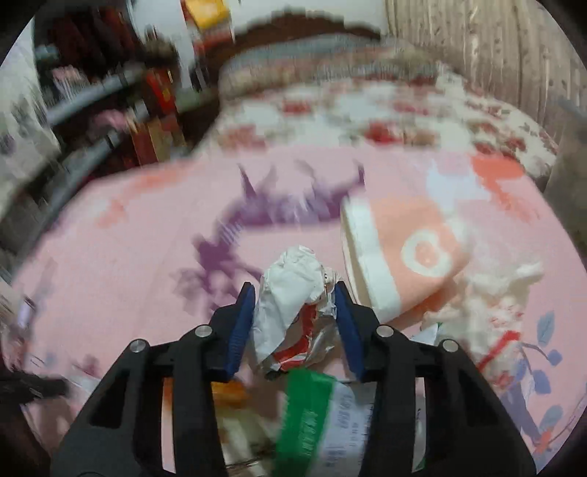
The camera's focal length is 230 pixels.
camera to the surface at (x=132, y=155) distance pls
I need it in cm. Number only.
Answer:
121.9
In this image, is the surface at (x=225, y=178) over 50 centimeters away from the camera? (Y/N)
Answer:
N
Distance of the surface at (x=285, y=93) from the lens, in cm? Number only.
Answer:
95.1
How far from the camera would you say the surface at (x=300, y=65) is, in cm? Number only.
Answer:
108.3
